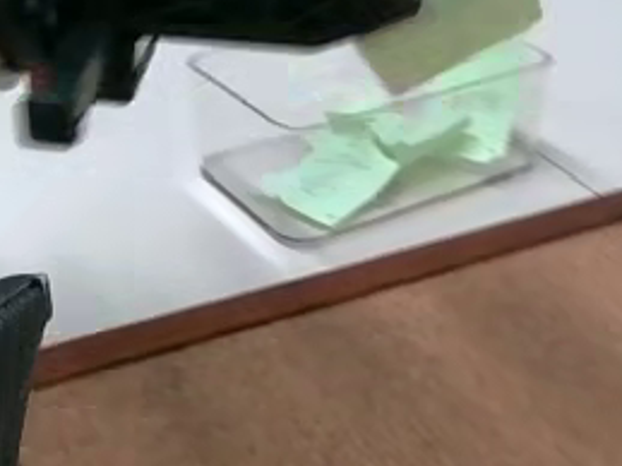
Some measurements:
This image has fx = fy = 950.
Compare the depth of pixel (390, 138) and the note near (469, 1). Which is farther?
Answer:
Pixel (390, 138), I'd say.
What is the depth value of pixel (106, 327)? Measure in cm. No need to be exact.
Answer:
Its depth is about 35 centimetres.
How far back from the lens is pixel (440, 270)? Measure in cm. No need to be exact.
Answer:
36 centimetres, roughly.
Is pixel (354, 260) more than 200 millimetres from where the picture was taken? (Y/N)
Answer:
Y
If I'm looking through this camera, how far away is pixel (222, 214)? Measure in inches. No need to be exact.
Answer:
That's 16 inches.
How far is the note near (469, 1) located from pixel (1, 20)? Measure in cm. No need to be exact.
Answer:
approx 12 centimetres
